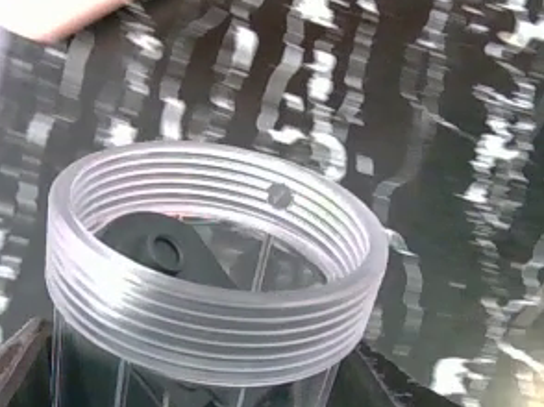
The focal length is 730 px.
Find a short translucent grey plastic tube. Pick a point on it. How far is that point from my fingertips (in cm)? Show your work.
Where the fingertips would meet: at (198, 343), depth ≈ 14.9 cm
Short translucent grey plastic tube: at (219, 374), depth ≈ 10.7 cm
Ahead = object depth - fingertip depth = 10.7 - 14.9 = -4.2 cm
Right of the fingertips ≈ 0.4 cm
Down from the fingertips ≈ -0.1 cm
Total distance = √(ahead² + right² + down²) = √((-4.2)² + 0.4² + (-0.1)²) = 4.2 cm
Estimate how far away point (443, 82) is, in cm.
36.6
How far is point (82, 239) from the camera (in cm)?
10.9
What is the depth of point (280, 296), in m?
0.105
